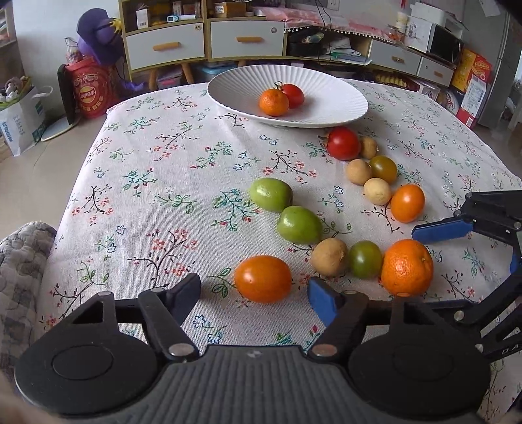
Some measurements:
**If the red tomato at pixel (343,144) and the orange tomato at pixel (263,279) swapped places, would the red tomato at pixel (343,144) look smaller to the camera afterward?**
No.

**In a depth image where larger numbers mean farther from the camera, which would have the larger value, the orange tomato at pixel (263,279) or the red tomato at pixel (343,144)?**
The red tomato.

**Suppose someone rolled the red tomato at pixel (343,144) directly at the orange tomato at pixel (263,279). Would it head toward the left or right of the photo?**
Left.

